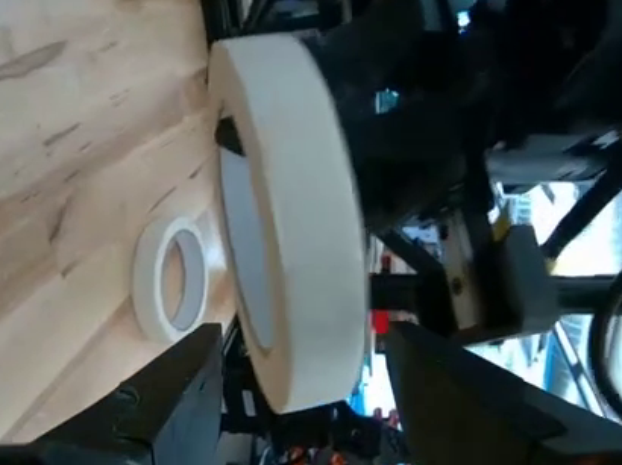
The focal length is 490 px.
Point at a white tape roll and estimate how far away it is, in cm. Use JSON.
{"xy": [293, 221], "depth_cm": 10.3}
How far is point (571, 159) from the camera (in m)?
0.184
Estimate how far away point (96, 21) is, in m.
0.308
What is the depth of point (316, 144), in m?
0.106
